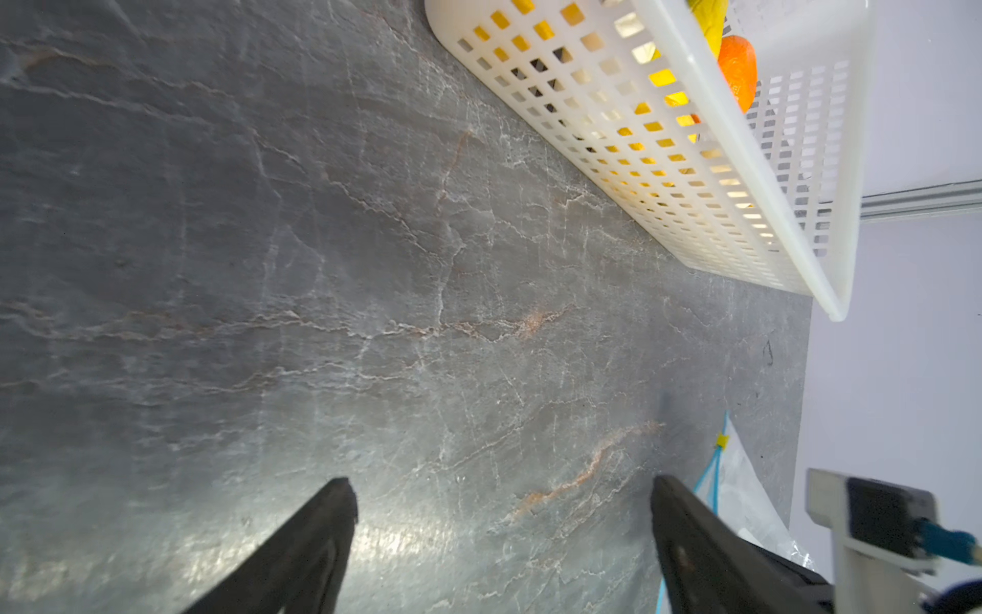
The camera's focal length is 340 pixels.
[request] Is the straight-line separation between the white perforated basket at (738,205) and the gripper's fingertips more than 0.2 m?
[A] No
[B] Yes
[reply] [A] No
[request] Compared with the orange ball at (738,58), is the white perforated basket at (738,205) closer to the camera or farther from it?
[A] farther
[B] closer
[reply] [B] closer
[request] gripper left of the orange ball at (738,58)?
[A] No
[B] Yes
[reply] [B] Yes
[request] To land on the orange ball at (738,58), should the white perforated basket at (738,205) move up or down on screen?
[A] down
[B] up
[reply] [B] up
